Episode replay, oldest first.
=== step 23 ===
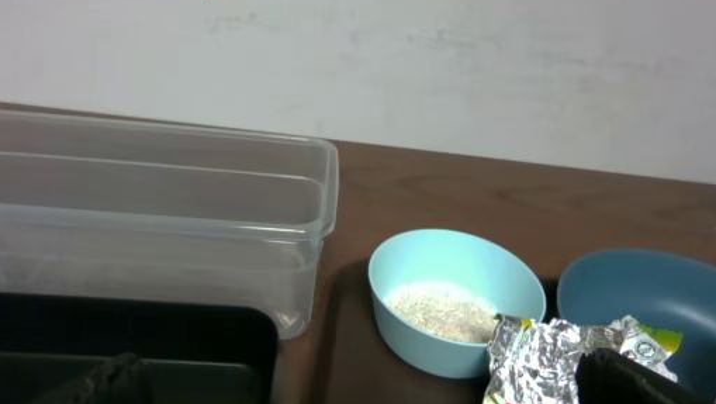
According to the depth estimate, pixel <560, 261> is 425 millimetres from the camera.
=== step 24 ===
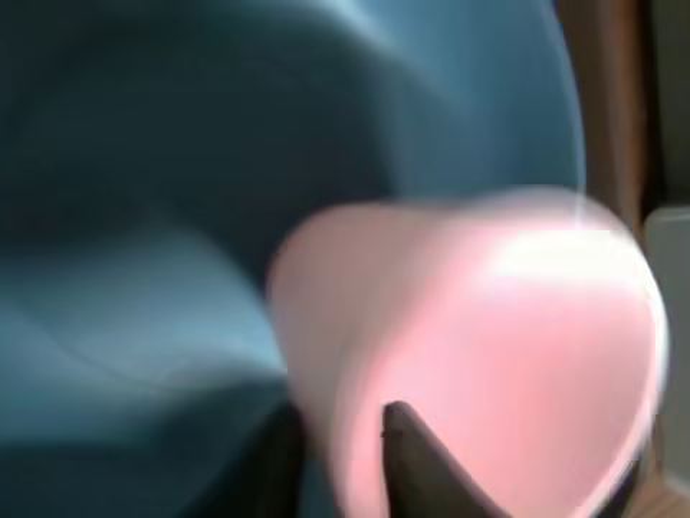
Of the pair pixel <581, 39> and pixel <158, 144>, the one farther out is pixel <581, 39>.
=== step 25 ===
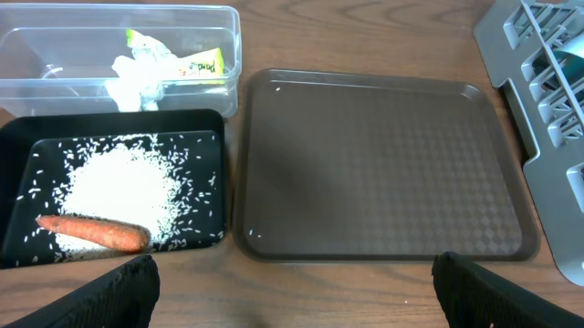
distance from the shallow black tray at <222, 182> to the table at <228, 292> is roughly 136 millimetres
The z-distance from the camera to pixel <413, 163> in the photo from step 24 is 164 millimetres.
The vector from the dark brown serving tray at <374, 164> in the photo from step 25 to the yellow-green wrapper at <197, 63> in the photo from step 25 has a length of 312 millimetres.
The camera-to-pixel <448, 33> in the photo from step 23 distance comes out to 540 millimetres.
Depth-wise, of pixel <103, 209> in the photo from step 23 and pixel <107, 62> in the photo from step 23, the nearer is pixel <103, 209> in the photo from step 23.
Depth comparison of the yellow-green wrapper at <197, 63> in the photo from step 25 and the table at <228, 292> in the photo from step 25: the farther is the yellow-green wrapper.
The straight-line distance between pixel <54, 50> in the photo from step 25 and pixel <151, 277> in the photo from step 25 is 503 millimetres.
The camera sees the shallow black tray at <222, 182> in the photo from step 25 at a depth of 395 millimetres.
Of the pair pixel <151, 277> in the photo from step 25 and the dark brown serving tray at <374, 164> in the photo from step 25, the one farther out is the dark brown serving tray at <374, 164> in the photo from step 25.
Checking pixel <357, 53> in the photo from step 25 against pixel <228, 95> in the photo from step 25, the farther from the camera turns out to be pixel <357, 53> in the photo from step 25.
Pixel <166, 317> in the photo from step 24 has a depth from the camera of 140 millimetres.
